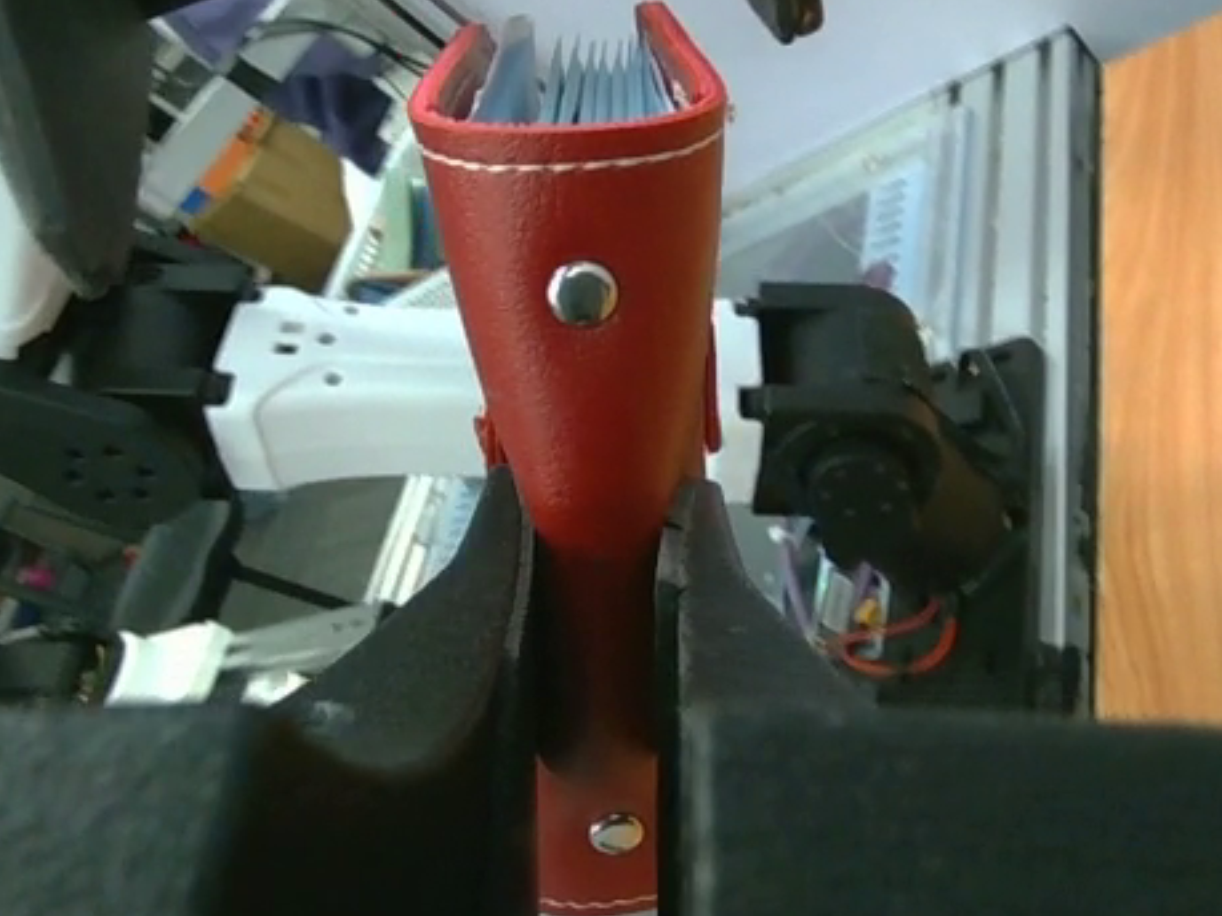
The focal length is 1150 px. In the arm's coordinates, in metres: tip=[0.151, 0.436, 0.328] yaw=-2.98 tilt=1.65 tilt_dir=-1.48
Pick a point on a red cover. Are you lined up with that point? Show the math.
Red cover: at (557, 195)
Going straight down, the gripper lands: below the image
Error right in the image ~ 0.040 m
Error up in the image ~ -0.021 m, after correcting for the viewing angle (in raw pixels, the point is above the landing spot)
Image right, in the arm's axes = (cos(yaw), sin(yaw)) = (cos(-2.98), sin(-2.98)) = (-0.987, -0.161)
Image up, in the arm's axes = (-sin(yaw), cos(yaw)) = (0.161, -0.987)
Move = error right * image right + error up * image up = 0.040 * (-0.987, -0.161) + (-0.021) * (0.161, -0.987) = (-0.043, 0.014) m
Target = tip + move = (0.151, 0.436) + (-0.043, 0.014) = (0.108, 0.450) m
Distance to move = sqrt((-0.043)**2 + 0.014**2) = 0.045 m
Lined up (within 0.02 m)? 0.045 >= 0.02, so no
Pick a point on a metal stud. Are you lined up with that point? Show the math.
Metal stud: at (581, 291)
Going straight down, the gripper lands: below the image
Error right in the image ~ 0.035 m
Error up in the image ~ -0.022 m, after correcting for the viewing angle (in raw pixels, the point is above the landing spot)
Image right, in the arm's axes = (cos(yaw), sin(yaw)) = (cos(-2.98), sin(-2.98)) = (-0.987, -0.161)
Image up, in the arm's axes = (-sin(yaw), cos(yaw)) = (0.161, -0.987)
Move = error right * image right + error up * image up = 0.035 * (-0.987, -0.161) + (-0.022) * (0.161, -0.987) = (-0.038, 0.016) m
Target = tip + move = (0.151, 0.436) + (-0.038, 0.016) = (0.113, 0.452) m
Distance to move = sqrt((-0.038)**2 + 0.016**2) = 0.041 m
Lined up (within 0.02 m)? 0.041 >= 0.02, so no
